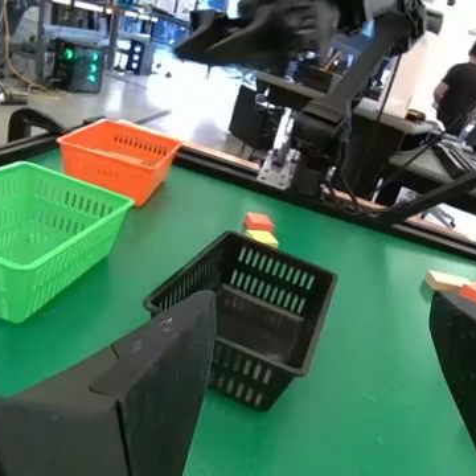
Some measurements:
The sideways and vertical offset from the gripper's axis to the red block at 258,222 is 0.040 meters left and 0.106 meters down.
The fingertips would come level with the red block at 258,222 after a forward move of 0.418 meters.
